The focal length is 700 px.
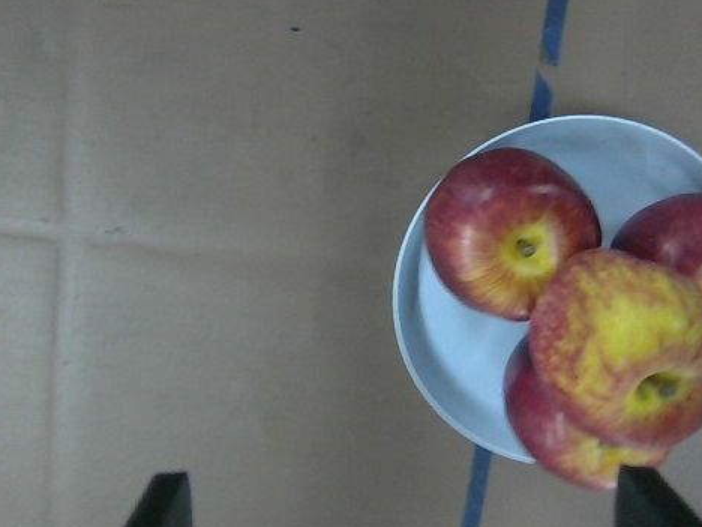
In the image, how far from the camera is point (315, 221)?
36.2 cm

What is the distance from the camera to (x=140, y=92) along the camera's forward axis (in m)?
0.347

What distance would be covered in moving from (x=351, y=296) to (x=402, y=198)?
0.191 feet

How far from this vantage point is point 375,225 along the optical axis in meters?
0.362

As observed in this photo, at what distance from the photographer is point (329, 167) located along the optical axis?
0.355 meters

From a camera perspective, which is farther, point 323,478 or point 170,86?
point 323,478

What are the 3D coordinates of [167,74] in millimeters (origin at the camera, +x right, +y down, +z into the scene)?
(-92, -95, 345)

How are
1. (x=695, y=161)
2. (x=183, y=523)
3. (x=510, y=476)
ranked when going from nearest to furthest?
(x=183, y=523)
(x=695, y=161)
(x=510, y=476)

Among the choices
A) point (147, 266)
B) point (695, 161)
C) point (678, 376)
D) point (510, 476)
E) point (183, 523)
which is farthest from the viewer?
point (510, 476)

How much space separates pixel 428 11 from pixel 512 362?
7.10 inches

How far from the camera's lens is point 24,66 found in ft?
1.131

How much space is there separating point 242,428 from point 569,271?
203 millimetres

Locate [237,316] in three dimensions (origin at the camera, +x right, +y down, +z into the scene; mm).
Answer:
(-60, 28, 373)

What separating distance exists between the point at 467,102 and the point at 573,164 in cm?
6.2

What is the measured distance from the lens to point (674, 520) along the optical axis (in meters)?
0.124

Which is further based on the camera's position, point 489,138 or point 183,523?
point 489,138

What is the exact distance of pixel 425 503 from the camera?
0.396m

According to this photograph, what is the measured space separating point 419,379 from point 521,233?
0.346 ft

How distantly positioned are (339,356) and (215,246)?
3.49 inches

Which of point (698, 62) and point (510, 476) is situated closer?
point (698, 62)

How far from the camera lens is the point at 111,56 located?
13.53 inches

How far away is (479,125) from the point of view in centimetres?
35.0

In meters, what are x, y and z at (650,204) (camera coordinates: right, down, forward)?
(0.154, -0.030, 0.359)
